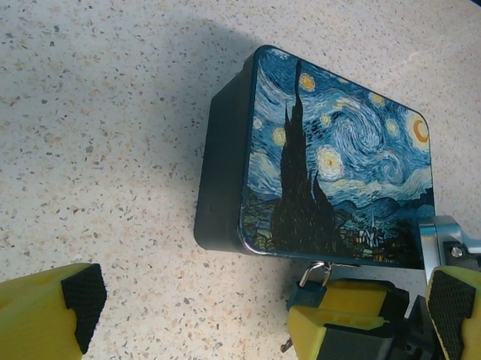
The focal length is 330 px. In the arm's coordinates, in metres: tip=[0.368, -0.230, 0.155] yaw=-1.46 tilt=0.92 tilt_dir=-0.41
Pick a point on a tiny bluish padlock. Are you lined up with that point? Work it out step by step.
Tiny bluish padlock: pixel (312, 290)
Going straight down, the gripper lands at: (142, 269)
Gap right in the image ≈ 0.127 m
Gap up in the image ≈ -0.016 m
Image right, in the arm's axes = (cos(yaw), sin(yaw)) = (cos(-1.46), sin(-1.46)) = (0.111, -0.994)
Image up, in the arm's axes = (-sin(yaw), cos(yaw)) = (0.994, 0.111)
Move = gap right × image right + gap up × image up = 0.127 × (0.111, -0.994) + (-0.016) × (0.994, 0.111) = (-0.002, -0.128) m
Goal = tip + move = (0.368, -0.230) + (-0.002, -0.128) = (0.366, -0.358) m
Distance to move = √((-0.002)² + (-0.128)²) = 0.128 m
Lined up (within 0.02 m)? 0.128 ≥ 0.02, so no
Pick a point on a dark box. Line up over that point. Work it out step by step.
Dark box: pixel (326, 155)
Going straight down, the gripper lands at: (142, 269)
Gap right in the image ≈ 0.089 m
Gap up in the image ≈ 0.071 m
Image right, in the arm's axes = (cos(yaw), sin(yaw)) = (cos(-1.46), sin(-1.46)) = (0.111, -0.994)
Image up, in the arm's axes = (-sin(yaw), cos(yaw)) = (0.994, 0.111)
Move = gap right × image right + gap up × image up = 0.089 × (0.111, -0.994) + 0.071 × (0.994, 0.111) = (0.080, -0.081) m
Goal = tip + move = (0.368, -0.230) + (0.080, -0.081) = (0.448, -0.311) m
Distance to move = √(0.080² + (-0.081)²) = 0.114 m
Lined up to begin with (within 0.02 m)? 0.114 ≥ 0.02, so no
